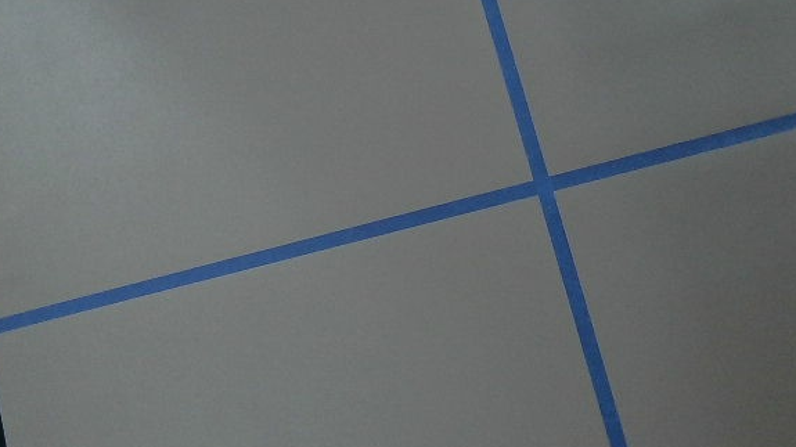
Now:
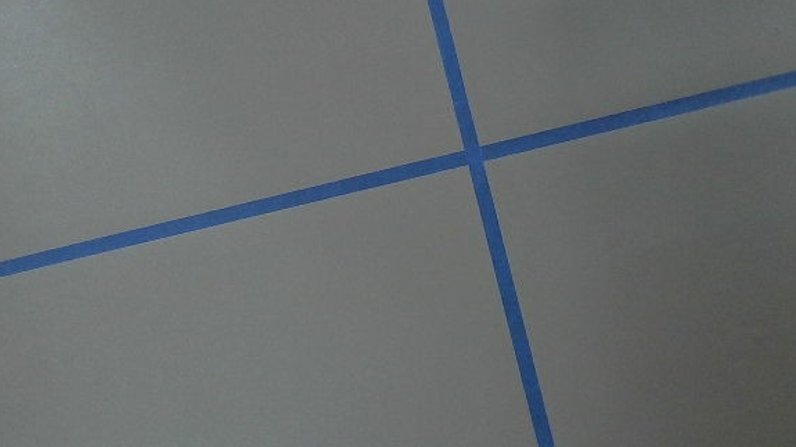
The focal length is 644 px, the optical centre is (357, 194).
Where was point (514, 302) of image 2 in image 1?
[588, 332]
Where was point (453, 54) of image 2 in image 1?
[519, 87]
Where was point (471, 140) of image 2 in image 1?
[540, 170]
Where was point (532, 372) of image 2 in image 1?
[609, 403]
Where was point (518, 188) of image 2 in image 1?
[589, 218]
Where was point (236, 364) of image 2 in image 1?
[310, 397]
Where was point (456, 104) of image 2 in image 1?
[523, 135]
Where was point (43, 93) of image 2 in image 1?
[120, 133]
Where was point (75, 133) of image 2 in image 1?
[151, 171]
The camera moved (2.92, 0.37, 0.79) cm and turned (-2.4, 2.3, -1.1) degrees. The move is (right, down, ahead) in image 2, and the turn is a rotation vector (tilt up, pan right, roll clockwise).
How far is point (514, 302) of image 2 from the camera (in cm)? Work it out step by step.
Match in image 1: (588, 332)
Lens distortion: small
Without the rotation = (588, 332) rotated by (2.4, -2.3, 1.1) degrees = (555, 306)
Disparity in x = 555 − 514 = 41 px
Pixels from centre = 555 − 357 = 198 px
Depth = (focal length × move right − pixels from centre × move ahead) ÷ disparity = (644 × 2.92 − 198 × 0.79) ÷ 41 = (1880.48 − 156.42) ÷ 41 = 1724.06 ÷ 41 = 42.1 cm
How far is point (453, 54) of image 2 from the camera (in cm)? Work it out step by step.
Match in image 1: (519, 87)
Lens distortion: small
Without the rotation = (519, 87) rotated by (2.4, -2.3, 1.1) degrees = (495, 63)
Disparity in x = 495 − 453 = 42 px
Pixels from centre = 495 − 357 = 138 px
Depth = (focal length × move right − pixels from centre × move ahead) ÷ disparity = (644 × 2.92 − 138 × 0.79) ÷ 42 = (1880.48 − 109.02) ÷ 42 = 1771.46 ÷ 42 = 42.2 cm
